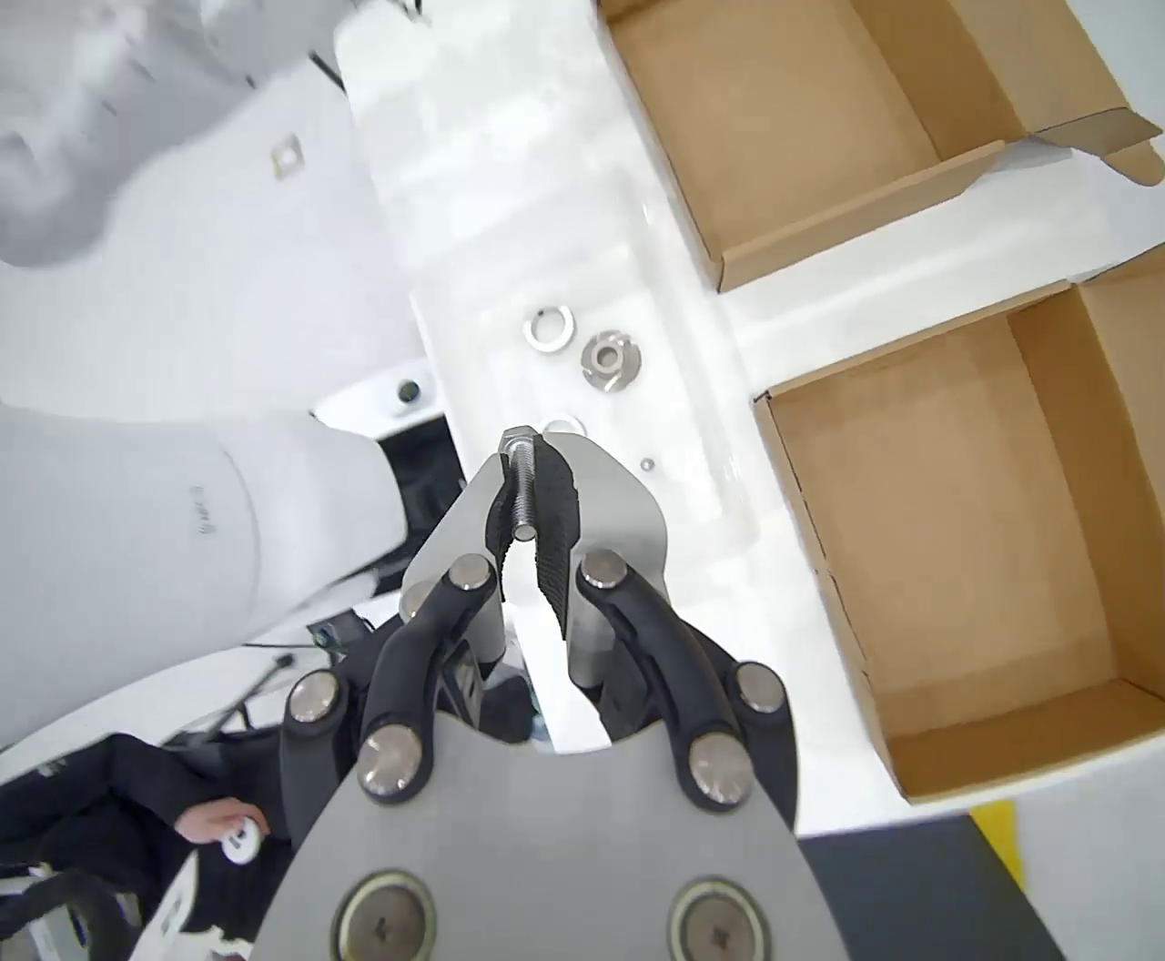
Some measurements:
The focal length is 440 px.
Compared to 80 mm, is the flanged silver nut wider?
No
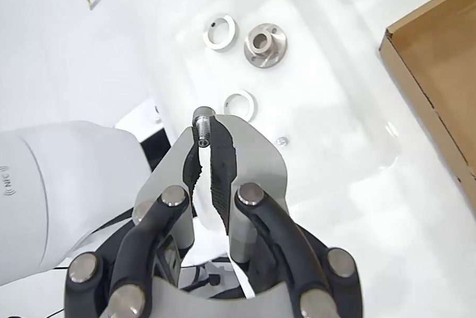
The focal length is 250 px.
Compared to 100 mm, is the flanged metal hub wider?
No
